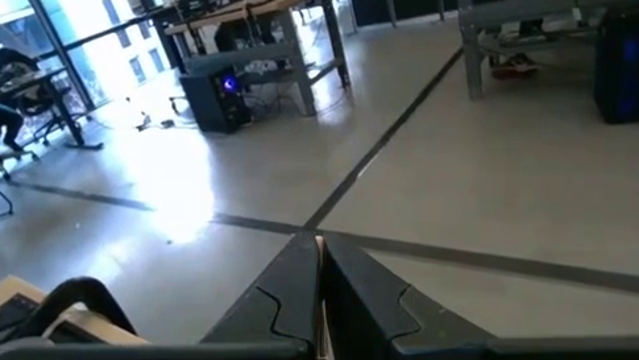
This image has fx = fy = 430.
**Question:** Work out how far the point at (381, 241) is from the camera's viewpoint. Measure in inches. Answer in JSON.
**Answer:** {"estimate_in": 68.6}

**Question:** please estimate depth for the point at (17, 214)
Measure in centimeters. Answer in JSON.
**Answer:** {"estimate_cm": 302.5}

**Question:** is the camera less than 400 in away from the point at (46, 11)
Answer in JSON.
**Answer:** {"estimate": true}

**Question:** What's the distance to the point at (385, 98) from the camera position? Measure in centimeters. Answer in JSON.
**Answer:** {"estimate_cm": 308.4}

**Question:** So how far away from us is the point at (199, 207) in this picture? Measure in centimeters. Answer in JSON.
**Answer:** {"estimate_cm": 240.1}

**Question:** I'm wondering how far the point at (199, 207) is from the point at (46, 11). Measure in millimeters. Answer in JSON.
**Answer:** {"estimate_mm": 3382}

